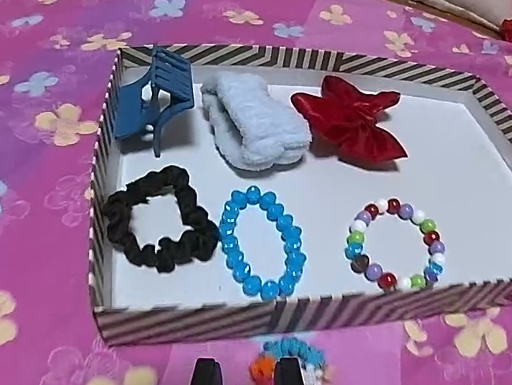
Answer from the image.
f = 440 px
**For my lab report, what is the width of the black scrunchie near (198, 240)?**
2.0 inches.

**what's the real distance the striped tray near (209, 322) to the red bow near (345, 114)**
7.4 inches.

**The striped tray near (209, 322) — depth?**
7.5 inches.

